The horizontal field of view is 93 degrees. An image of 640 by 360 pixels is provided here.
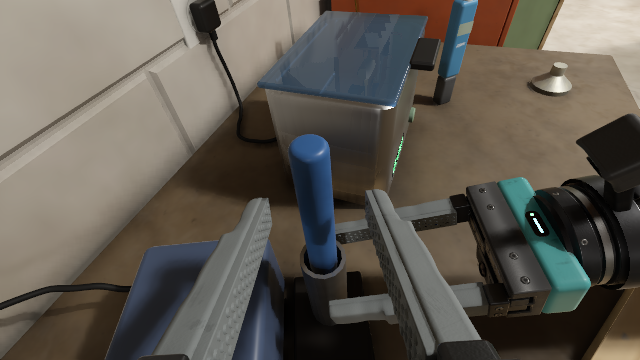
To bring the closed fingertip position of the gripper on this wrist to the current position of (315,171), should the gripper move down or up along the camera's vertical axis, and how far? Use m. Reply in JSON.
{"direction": "up", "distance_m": 0.019}

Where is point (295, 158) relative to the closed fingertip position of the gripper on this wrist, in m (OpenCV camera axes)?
(-0.010, -0.025, -0.023)

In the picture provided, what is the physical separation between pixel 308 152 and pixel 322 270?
0.11m

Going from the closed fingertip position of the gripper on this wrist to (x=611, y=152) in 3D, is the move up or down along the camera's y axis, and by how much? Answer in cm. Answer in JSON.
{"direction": "up", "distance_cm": 2.7}

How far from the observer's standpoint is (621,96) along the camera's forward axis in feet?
1.63

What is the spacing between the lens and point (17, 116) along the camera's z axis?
27.7 cm

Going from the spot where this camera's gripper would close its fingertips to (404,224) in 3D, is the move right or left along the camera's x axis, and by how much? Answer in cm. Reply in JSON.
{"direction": "right", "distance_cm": 3.6}

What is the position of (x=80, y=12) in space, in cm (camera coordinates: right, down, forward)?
(-24.1, -16.8, 30.5)

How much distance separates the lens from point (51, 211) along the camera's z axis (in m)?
0.32

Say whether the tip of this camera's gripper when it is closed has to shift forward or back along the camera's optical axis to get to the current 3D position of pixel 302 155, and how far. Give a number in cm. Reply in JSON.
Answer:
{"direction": "back", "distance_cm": 2.4}

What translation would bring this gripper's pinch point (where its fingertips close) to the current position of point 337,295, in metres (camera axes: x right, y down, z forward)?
(0.015, 0.074, 0.067)

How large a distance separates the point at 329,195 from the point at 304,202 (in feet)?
0.05

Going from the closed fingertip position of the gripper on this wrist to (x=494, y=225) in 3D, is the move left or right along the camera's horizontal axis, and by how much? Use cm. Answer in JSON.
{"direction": "right", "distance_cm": 11.4}

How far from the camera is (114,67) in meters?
0.35

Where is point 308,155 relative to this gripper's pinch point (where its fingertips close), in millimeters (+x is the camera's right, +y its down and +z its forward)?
(-4, -27, -24)

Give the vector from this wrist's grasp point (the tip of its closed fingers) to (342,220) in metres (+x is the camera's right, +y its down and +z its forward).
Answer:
(0.029, 0.034, 0.205)

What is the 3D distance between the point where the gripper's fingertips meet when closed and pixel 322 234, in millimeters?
26

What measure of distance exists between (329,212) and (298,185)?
0.03 m

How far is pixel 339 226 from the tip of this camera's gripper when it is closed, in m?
0.09

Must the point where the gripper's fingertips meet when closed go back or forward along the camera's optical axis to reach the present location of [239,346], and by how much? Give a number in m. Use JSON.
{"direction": "forward", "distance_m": 0.034}
